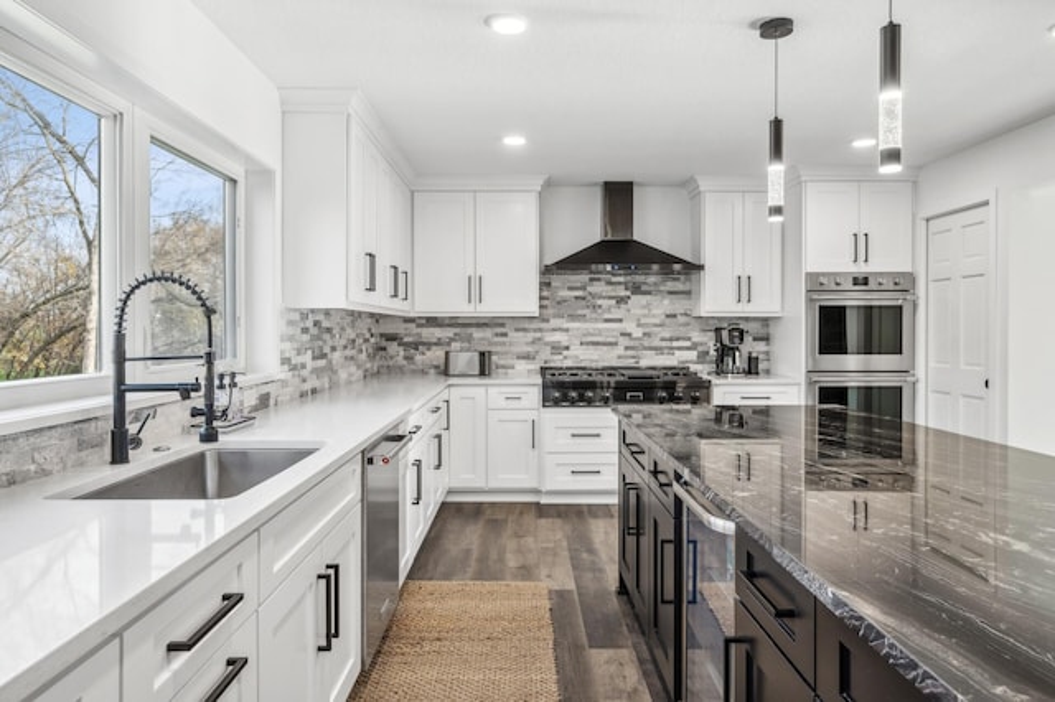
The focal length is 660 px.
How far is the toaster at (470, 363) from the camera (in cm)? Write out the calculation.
Edge pixels: (443, 363), (490, 363)
True size ~ 37.2 cm
Apparent size = 490 - 443 = 47 px
Distance from the camera = focal length * true size / apparent size = 660 * 37.2 / 47 = 522.4 cm
